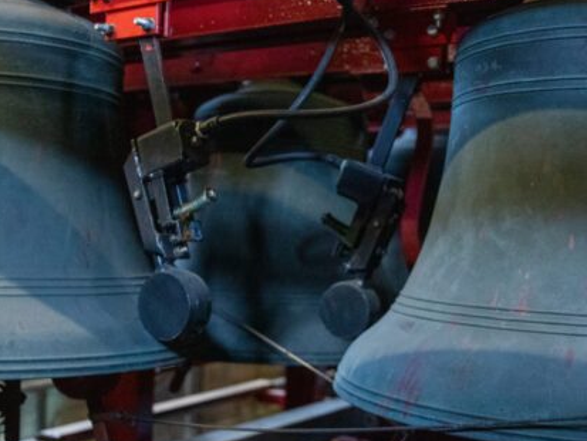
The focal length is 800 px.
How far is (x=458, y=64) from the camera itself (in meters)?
1.39

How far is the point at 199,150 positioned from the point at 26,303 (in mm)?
383

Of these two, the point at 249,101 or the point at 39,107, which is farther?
the point at 249,101

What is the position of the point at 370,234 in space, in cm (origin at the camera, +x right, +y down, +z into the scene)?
(15, 3, 161)

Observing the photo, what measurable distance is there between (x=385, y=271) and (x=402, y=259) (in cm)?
15

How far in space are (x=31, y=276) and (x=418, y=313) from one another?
25.7 inches

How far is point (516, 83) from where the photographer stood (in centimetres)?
126

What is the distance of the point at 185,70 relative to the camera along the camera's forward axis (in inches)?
88.2

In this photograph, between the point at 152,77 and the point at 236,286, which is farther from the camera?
the point at 236,286

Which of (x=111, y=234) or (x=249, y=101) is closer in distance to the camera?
(x=111, y=234)

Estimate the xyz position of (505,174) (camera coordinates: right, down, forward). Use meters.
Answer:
(0.33, -0.07, 1.26)

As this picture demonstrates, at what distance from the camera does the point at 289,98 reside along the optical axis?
1.96 metres

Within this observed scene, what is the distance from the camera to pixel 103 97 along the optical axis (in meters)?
1.55

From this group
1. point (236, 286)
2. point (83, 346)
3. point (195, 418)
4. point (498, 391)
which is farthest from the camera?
point (195, 418)

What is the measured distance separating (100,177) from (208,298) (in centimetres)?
38

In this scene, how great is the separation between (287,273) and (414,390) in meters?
0.78

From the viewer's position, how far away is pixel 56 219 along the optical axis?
143 cm

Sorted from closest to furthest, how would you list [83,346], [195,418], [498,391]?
1. [498,391]
2. [83,346]
3. [195,418]

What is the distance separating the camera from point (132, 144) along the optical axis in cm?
136

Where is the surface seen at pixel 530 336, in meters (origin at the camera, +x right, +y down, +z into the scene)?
(0.33, 0.16, 1.09)

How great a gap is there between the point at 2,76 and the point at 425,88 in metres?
1.34

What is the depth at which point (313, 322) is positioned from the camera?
1.81m

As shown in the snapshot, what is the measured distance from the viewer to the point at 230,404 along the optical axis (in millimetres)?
11046
